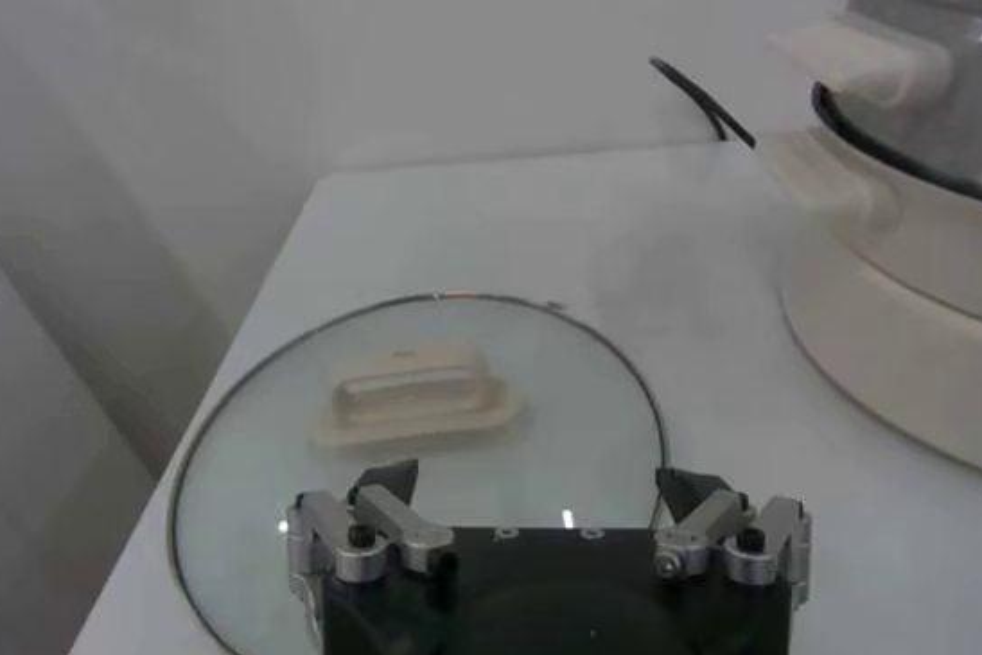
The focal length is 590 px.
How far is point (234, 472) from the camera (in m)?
0.343
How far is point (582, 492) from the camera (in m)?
0.323
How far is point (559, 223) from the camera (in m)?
0.556
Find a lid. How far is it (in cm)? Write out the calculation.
Location: (298, 410)
Edge pixels: (172, 545), (632, 367)
Size in pixels = sqrt((632 - 172)**2 + (545 - 367)**2) = 493 px
Physical size ~ 28.9 cm
Distance from the camera = focal length * physical size / size in pixels = 590 * 28.9 / 493 = 34.6 cm
